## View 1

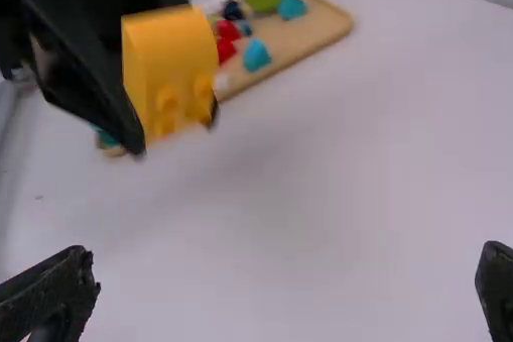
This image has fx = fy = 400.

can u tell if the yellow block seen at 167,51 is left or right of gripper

left

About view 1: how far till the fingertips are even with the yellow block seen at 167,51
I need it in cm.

7.0

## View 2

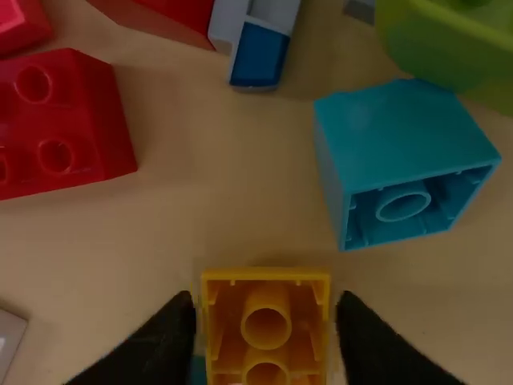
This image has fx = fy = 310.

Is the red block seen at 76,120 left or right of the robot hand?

left

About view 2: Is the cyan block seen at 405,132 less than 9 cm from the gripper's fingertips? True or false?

True

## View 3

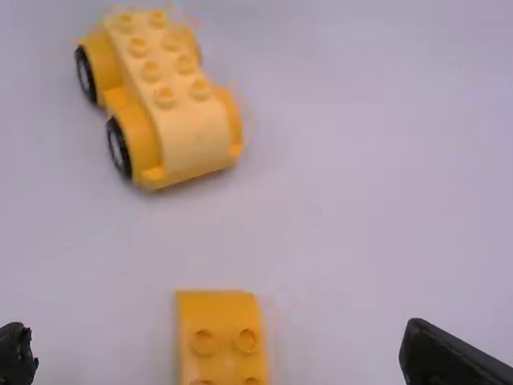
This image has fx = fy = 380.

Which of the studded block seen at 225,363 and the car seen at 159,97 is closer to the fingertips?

studded block

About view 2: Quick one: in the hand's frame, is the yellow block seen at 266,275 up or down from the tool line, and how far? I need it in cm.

up by 1.9

